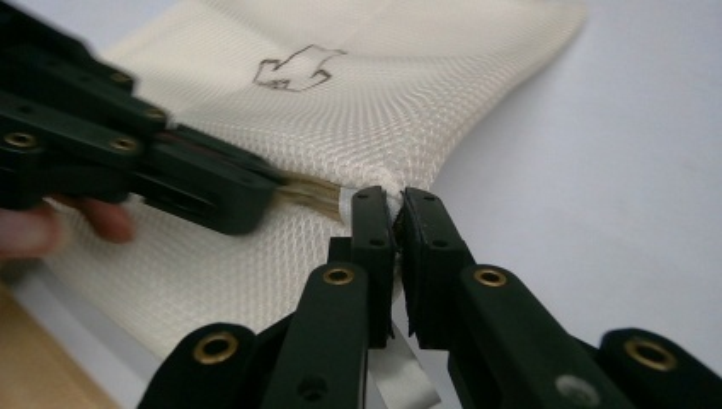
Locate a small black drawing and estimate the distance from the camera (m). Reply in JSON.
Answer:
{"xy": [298, 69], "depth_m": 0.260}

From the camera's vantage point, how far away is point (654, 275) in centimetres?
16.0

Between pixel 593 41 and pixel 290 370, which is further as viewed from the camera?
pixel 593 41

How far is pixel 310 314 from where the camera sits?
62mm

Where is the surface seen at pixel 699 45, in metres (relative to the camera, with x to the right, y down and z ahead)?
(0.243, -0.115, 0.263)

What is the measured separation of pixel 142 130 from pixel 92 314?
0.098 meters

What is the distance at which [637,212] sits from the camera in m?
0.180

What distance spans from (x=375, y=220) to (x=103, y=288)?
0.440 feet

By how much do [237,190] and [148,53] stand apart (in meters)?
0.248

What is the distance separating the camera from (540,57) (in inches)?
9.89

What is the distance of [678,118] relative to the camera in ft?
0.718

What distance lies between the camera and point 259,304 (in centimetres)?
12.3

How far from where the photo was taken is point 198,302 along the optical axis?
0.439ft

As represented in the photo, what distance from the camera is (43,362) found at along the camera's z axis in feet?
0.489

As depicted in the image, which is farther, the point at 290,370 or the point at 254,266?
the point at 254,266

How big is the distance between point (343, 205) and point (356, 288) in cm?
5.1

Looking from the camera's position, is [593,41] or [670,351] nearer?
[670,351]

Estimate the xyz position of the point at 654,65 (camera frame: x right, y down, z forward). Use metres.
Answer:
(0.202, -0.096, 0.251)
